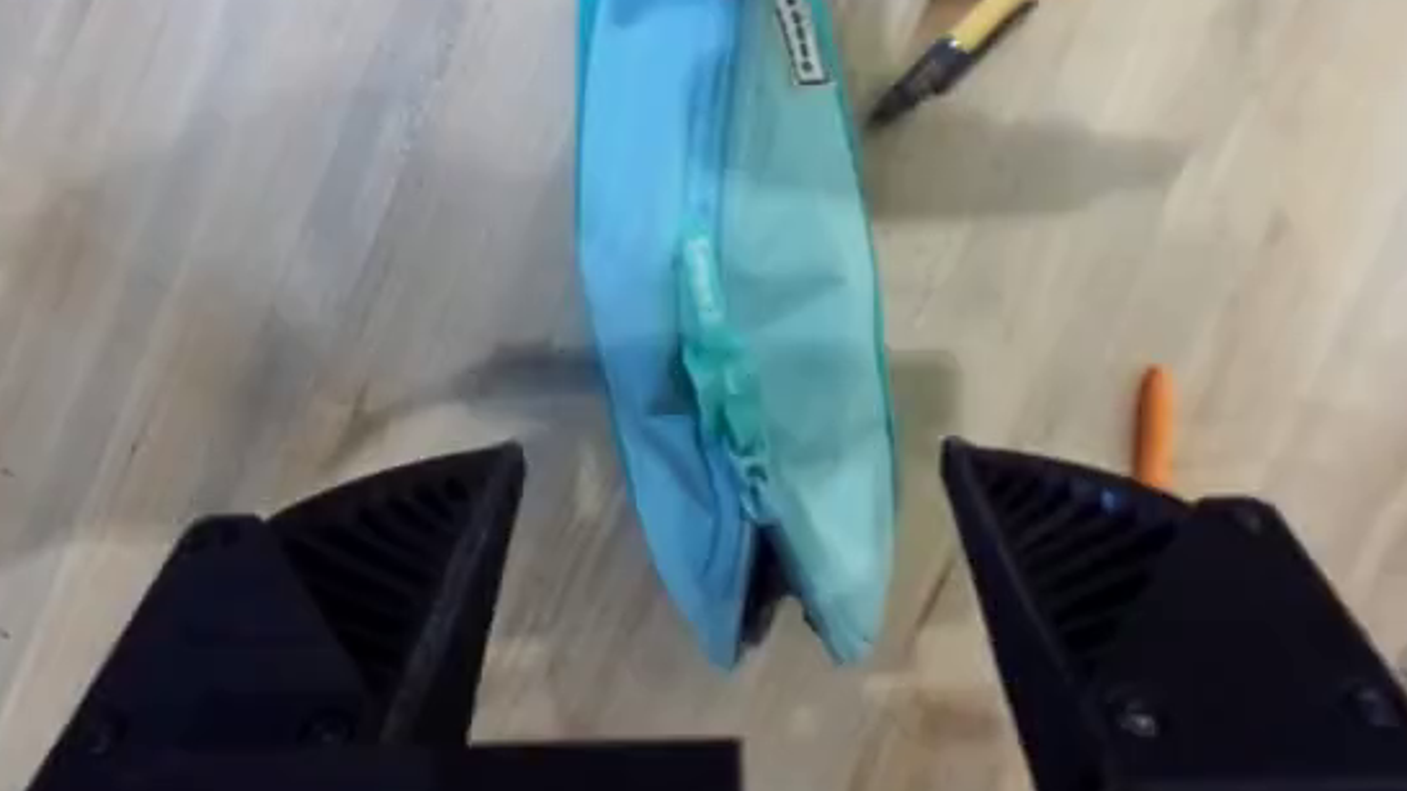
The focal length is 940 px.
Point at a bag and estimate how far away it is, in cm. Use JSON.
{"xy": [722, 225], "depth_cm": 24.0}
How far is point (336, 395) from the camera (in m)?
0.320
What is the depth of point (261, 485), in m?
0.322
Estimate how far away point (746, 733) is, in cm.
33.8
